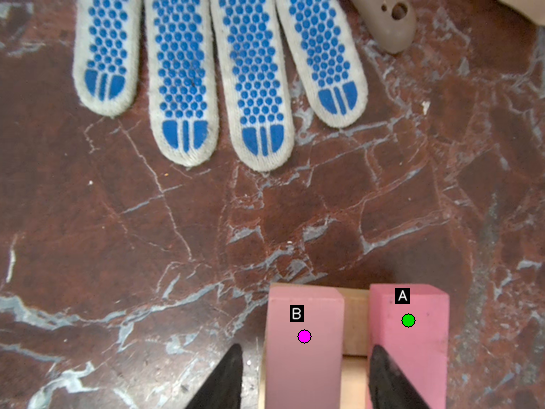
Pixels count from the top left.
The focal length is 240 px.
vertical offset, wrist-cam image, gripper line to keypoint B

0.7 cm up

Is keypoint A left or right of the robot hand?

Right

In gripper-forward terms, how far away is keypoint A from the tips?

0.7 cm

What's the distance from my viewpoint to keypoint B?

9.4 cm

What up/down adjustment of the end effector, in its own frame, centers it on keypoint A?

1.0 cm up

